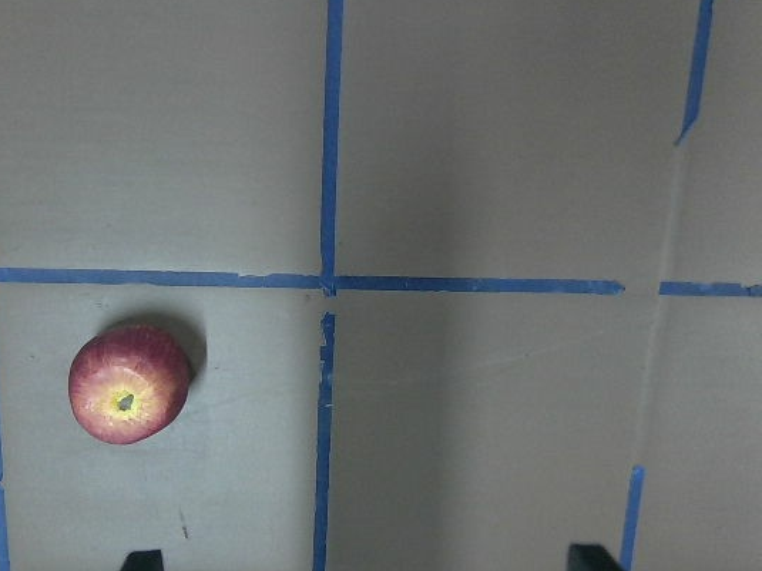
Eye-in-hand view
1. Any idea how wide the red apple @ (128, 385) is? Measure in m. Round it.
0.07m
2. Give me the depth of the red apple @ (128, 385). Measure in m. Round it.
0.41m
